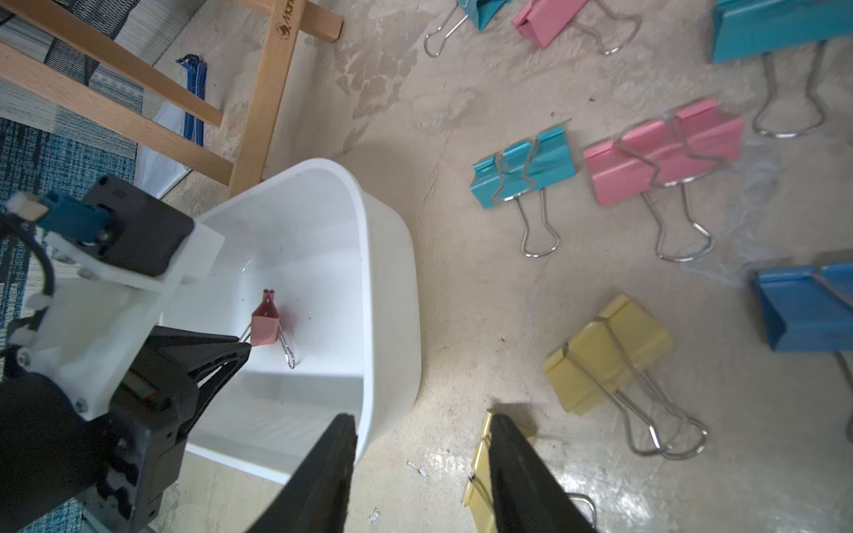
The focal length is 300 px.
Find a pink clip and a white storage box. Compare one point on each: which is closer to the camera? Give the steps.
Pink clip: pixel (685, 147), depth ≈ 12.1 cm
White storage box: pixel (318, 243), depth ≈ 26.2 cm
Depths: 12.1 < 26.2
Answer: pink clip
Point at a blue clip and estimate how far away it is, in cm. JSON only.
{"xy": [756, 26], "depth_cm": 11.7}
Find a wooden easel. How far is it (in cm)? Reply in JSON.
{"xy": [297, 19], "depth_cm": 23.3}
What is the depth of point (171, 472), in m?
0.157
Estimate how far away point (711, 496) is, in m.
0.120
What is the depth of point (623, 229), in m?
0.145
